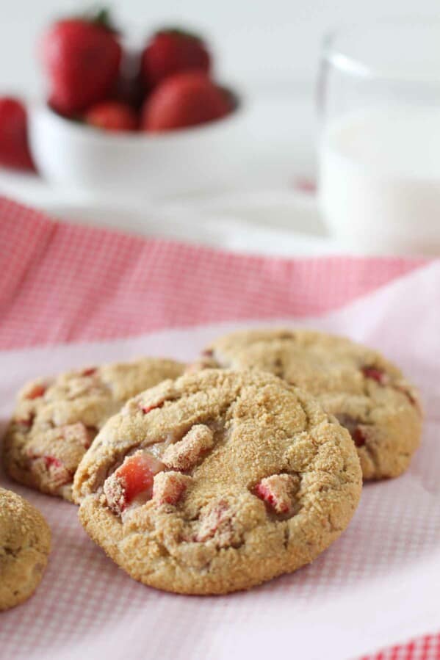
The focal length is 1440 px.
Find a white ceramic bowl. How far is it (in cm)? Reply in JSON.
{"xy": [138, 156], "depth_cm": 64.4}
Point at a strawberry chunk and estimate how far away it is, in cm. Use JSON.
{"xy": [131, 480], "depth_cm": 43.4}
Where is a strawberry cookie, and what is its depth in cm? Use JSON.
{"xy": [217, 481], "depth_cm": 43.1}
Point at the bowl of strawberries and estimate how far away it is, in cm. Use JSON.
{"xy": [133, 112], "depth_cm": 66.3}
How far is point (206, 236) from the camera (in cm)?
58.8
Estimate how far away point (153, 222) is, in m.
0.588
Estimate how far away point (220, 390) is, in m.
0.451
